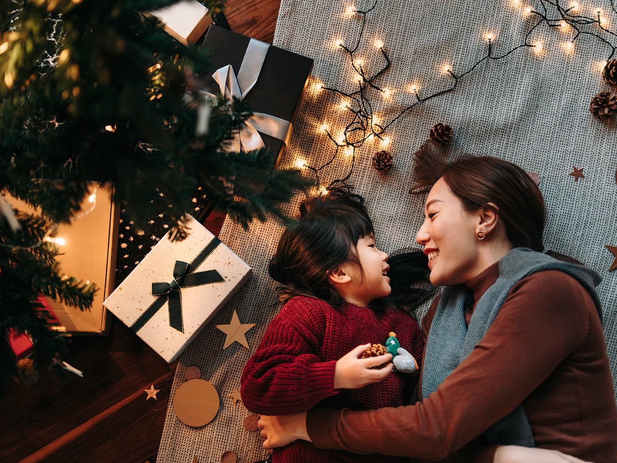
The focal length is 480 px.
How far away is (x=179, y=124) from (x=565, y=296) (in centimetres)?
85

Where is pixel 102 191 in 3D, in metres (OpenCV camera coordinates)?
(-0.57, -0.11, 1.34)

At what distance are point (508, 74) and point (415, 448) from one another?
111 cm

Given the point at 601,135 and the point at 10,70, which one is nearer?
the point at 10,70

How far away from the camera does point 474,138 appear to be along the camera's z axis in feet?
4.77

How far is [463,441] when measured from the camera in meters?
1.02

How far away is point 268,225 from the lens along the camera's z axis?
1486 millimetres

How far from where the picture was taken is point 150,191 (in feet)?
2.34

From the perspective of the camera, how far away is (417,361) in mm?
1296

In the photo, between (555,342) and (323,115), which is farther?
(323,115)

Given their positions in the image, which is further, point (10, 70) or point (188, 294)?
point (188, 294)

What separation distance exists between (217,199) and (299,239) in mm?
503

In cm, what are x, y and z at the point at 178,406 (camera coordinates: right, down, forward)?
(-37, 50, 139)

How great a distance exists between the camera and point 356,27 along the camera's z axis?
1.52 m

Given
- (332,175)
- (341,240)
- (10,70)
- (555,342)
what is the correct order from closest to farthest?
(10,70)
(555,342)
(341,240)
(332,175)

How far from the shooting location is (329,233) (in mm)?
1263

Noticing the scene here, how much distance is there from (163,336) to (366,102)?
3.02ft

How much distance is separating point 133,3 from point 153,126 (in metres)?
0.14

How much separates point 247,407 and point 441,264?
60cm

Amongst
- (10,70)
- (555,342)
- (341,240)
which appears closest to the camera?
(10,70)

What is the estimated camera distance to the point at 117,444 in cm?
138

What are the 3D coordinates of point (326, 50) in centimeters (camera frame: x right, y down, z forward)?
(6, -57, 153)

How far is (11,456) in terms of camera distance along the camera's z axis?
135 cm
